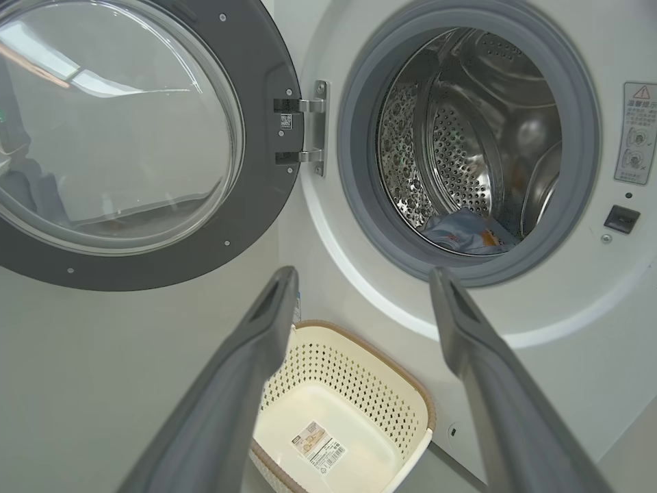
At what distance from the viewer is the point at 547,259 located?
30.9 centimetres

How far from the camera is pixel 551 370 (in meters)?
0.318

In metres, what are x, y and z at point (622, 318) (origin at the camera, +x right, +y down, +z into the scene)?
(0.252, 0.061, 0.262)

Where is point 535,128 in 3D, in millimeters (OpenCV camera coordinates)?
(418, -240, 662)

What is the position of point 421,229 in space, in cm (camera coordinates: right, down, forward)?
(15.8, -3.1, 55.9)

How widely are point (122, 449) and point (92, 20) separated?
1.731ft

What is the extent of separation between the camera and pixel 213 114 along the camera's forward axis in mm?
387

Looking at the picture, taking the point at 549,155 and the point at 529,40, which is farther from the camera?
the point at 549,155

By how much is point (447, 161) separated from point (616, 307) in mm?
539

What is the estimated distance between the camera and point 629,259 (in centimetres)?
25.7

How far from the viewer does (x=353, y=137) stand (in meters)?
0.453

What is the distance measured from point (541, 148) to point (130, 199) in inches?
28.21

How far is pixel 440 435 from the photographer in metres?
0.459

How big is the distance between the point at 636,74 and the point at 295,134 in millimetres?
351

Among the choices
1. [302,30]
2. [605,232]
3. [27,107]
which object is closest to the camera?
[605,232]

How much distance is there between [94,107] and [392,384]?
481 millimetres

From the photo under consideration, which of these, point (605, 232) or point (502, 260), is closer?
point (605, 232)

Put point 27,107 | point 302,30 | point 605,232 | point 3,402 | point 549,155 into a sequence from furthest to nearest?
1. point 549,155
2. point 3,402
3. point 302,30
4. point 27,107
5. point 605,232

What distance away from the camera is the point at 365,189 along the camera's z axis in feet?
1.589

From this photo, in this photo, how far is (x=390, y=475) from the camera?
17.05 inches

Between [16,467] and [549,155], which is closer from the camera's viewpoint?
[16,467]

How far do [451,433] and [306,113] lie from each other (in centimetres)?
48.3

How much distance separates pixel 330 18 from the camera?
403 millimetres
